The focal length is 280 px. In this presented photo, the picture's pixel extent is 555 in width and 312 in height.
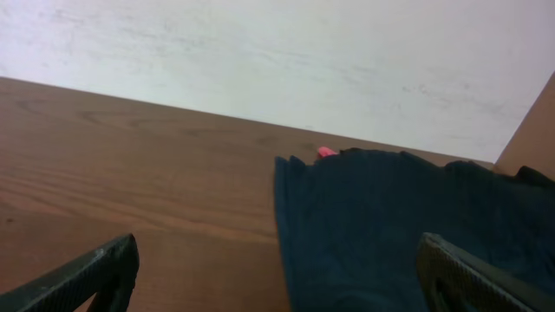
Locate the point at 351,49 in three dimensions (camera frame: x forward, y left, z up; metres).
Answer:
(0.549, -0.150, 0.205)

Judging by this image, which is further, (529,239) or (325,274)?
(529,239)

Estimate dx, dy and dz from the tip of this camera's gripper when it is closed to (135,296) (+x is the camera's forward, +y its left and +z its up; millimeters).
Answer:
(150, 122, -90)

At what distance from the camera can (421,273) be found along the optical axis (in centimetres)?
9.2

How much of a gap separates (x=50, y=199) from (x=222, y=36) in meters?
0.39

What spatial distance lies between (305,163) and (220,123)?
198 millimetres

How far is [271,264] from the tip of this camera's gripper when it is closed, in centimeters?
22.1

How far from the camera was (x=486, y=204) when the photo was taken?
0.44 metres

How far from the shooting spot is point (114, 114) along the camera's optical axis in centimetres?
52.9

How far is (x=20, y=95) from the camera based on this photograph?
0.53 metres

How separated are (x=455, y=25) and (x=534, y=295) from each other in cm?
61.2

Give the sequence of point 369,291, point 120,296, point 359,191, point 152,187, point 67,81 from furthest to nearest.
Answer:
point 67,81 > point 359,191 > point 152,187 > point 369,291 > point 120,296

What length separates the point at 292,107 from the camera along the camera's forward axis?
0.60m

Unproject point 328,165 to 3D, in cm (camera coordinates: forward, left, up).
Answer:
(47.1, -8.9, -1.7)

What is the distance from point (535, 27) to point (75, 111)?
87.6cm

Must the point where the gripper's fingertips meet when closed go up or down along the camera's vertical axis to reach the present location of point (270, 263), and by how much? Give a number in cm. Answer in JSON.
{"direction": "down", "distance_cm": 8.2}

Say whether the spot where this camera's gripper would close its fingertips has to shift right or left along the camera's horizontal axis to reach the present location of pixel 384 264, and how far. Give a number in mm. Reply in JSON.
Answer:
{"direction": "right", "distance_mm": 120}

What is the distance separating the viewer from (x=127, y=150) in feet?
1.44

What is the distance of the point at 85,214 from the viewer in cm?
31.4

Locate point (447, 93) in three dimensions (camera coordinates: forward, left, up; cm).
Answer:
(58.6, -36.1, 12.9)

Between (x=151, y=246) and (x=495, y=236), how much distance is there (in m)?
0.42

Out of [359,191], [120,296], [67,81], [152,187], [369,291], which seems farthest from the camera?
[67,81]

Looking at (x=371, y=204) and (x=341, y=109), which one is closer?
(x=371, y=204)

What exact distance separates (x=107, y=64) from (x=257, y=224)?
0.47 metres

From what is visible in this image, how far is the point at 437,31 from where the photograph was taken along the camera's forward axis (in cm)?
53.3

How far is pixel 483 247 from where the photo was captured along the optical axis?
33.7 cm

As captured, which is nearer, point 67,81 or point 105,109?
point 105,109
